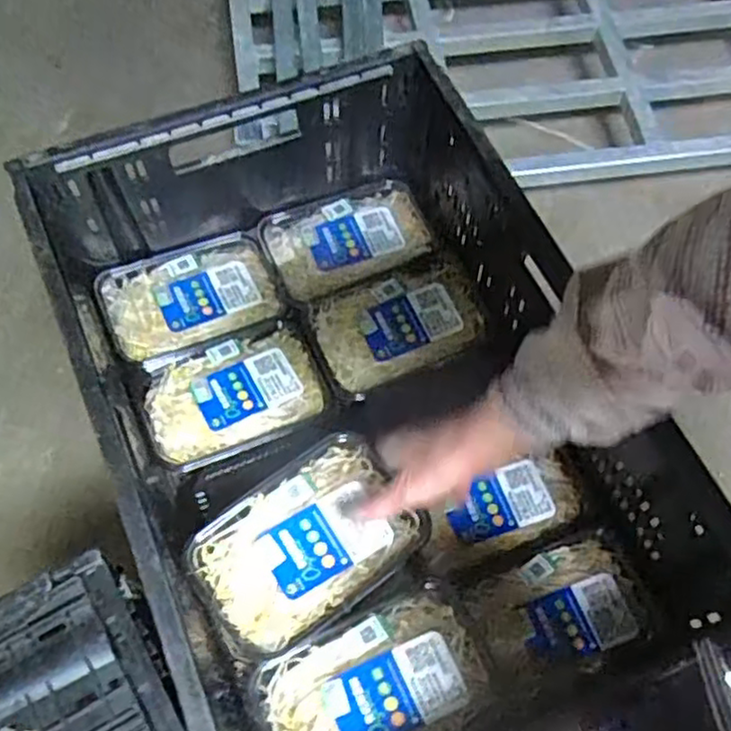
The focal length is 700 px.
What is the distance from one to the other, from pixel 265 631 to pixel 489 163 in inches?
17.52

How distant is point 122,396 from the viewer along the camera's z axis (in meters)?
0.697

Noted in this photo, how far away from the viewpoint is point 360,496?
0.578 m

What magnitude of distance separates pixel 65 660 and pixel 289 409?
0.299 metres

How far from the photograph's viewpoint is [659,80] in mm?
1524

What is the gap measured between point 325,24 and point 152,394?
3.963ft

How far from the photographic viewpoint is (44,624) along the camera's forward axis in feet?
1.847

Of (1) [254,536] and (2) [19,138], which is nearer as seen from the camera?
(1) [254,536]

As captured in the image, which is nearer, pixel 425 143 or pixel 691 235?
pixel 691 235

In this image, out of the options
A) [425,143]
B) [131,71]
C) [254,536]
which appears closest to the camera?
[254,536]

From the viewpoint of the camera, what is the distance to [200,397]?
0.703 meters

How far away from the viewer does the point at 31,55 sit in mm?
1842

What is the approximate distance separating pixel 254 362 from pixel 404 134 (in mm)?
295

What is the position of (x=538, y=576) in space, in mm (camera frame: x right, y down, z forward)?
(157, 193, 617)

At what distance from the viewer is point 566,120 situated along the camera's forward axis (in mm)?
1588

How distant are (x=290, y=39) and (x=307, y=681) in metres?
1.444

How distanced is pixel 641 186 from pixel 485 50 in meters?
0.454

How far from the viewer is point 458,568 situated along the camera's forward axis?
0.620 meters

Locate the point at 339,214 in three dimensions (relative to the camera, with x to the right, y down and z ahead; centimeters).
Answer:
(-2.8, -16.6, 81.9)

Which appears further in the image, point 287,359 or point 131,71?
point 131,71

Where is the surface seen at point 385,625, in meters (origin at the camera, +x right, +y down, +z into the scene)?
(0.016, 0.209, 0.542)

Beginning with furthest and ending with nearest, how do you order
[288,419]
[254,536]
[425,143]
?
[425,143], [288,419], [254,536]

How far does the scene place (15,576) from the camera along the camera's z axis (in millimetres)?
1114
